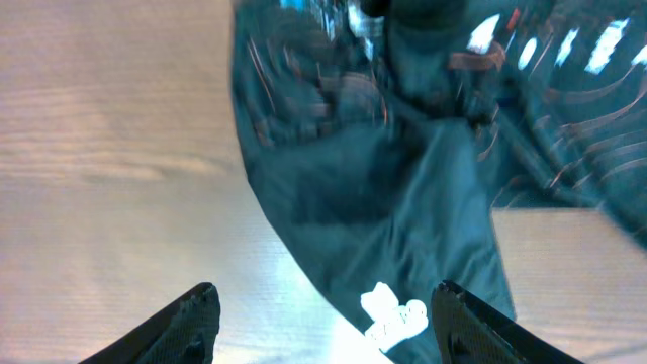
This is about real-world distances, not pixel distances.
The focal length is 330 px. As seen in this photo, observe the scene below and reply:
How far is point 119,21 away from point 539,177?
1.209ft

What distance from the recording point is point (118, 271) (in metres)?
0.316

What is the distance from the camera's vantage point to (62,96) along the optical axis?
28.7cm

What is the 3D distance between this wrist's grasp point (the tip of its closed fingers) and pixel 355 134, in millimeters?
190

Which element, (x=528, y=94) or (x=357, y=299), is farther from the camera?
(x=357, y=299)

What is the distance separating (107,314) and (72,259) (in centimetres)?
6.5

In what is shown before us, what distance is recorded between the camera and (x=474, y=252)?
27.7cm

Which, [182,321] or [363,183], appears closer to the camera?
[182,321]

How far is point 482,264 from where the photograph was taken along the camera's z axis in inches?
10.92

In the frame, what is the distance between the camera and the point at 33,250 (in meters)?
0.320

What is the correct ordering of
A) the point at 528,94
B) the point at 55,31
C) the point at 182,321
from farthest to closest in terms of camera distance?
the point at 55,31
the point at 528,94
the point at 182,321

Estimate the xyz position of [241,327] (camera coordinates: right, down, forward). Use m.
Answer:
(-0.083, 0.140, 0.317)

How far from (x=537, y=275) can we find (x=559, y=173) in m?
0.091

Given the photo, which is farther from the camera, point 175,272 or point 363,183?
point 175,272

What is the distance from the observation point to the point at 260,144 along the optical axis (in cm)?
27.8

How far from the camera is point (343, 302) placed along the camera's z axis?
11.82 inches

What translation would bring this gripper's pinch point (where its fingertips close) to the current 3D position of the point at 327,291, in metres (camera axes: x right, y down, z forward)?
(0.002, 0.066, 0.205)

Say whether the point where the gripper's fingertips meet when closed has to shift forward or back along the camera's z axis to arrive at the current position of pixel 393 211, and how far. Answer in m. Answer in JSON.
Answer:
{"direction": "forward", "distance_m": 0.181}

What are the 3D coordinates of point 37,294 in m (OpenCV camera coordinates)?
(-0.292, 0.114, 0.329)

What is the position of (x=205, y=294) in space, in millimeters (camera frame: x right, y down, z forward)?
(-31, 29, 85)

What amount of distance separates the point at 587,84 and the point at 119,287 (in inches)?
17.59

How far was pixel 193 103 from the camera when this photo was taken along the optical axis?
27.8 centimetres

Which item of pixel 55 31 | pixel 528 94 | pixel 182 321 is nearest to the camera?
pixel 182 321

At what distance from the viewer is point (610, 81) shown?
9.72 inches

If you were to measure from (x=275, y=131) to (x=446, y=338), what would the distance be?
21.9 centimetres

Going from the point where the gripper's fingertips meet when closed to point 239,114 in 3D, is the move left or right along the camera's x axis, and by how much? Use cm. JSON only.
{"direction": "left", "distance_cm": 7.2}

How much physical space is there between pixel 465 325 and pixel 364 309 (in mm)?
240
